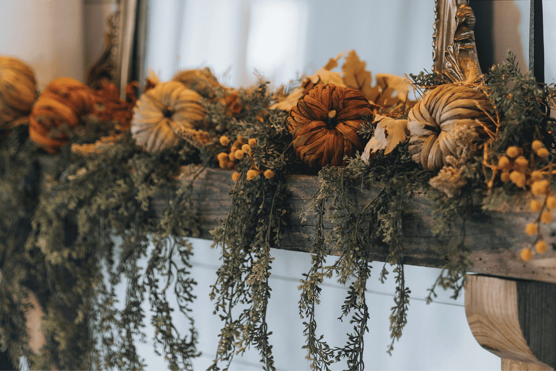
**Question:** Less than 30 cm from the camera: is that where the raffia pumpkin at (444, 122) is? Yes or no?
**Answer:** No.

